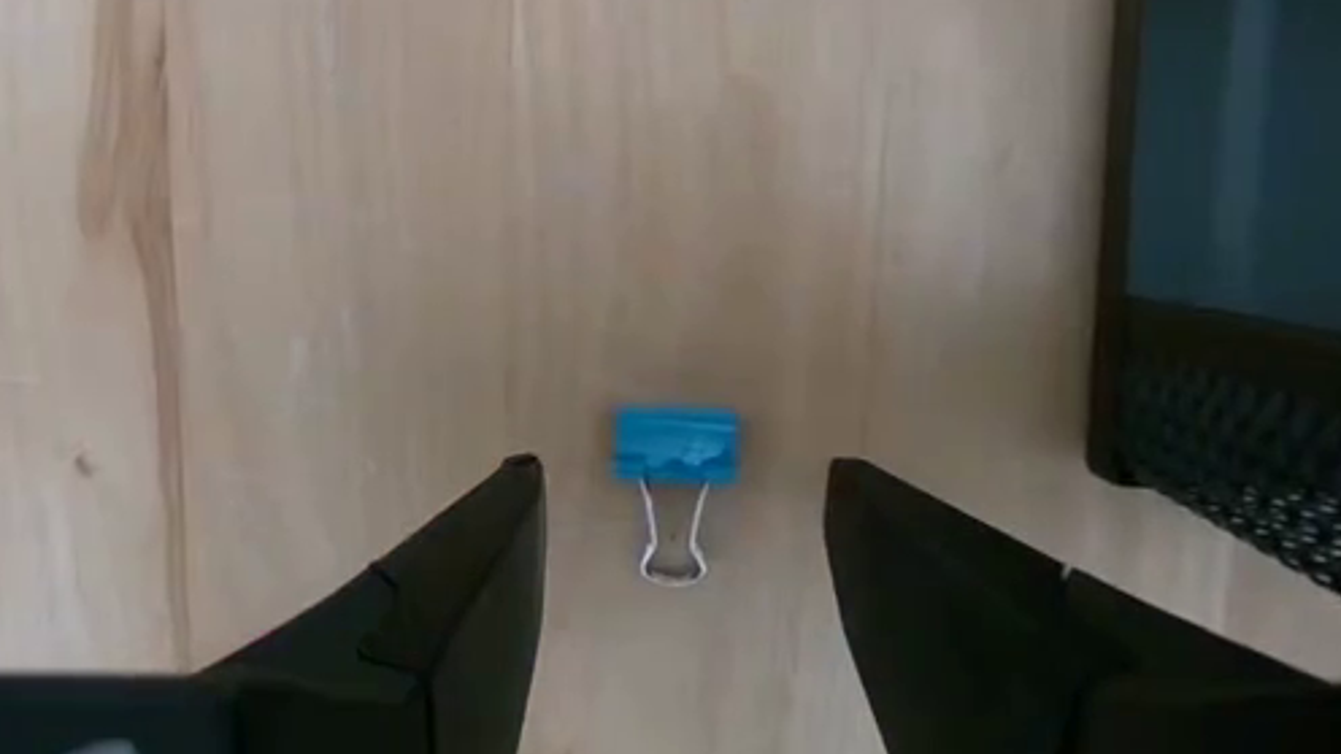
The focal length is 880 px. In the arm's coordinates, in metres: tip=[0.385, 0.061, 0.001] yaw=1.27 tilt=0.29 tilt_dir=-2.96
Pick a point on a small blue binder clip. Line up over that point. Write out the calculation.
Small blue binder clip: at (679, 447)
Spot straight below the gripper: (684, 481)
Offset right in the picture ≈ -0.001 m
Offset up in the picture ≈ 0.005 m
Picture right, in the arm's axes = (cos(yaw), sin(yaw)) = (cos(1.27), sin(1.27)) = (0.296, 0.955)
Picture up, in the arm's axes = (-sin(yaw), cos(yaw)) = (-0.955, 0.296)
Move = offset right × picture right + offset up × picture up = -0.001 × (0.296, 0.955) + 0.005 × (-0.955, 0.296) = (-0.005, 0.001) m
New position = tip + move = (0.385, 0.061) + (-0.005, 0.001) = (0.380, 0.062) m
Length of the move = √((-0.005)² + 0.001²) = 0.005 m
Already lined up (within 0.02 m)? 0.005 < 0.02, so yes
